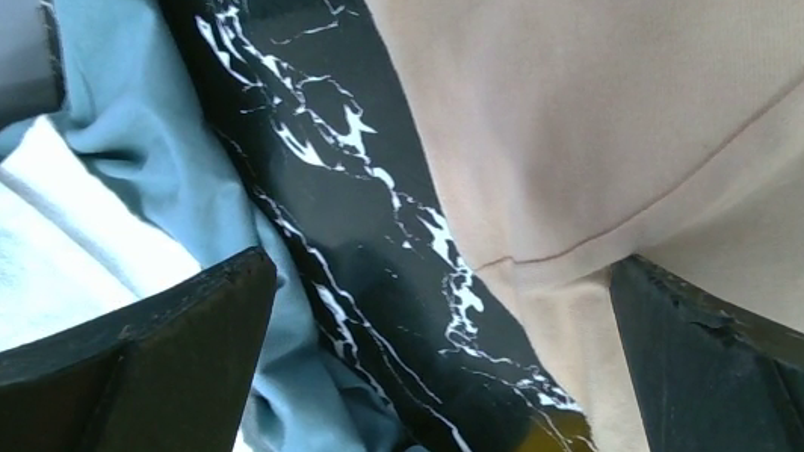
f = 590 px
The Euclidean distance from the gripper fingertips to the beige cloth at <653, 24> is 0.07 m.
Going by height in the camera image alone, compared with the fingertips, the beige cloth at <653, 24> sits higher.
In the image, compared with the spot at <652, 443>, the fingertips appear higher.
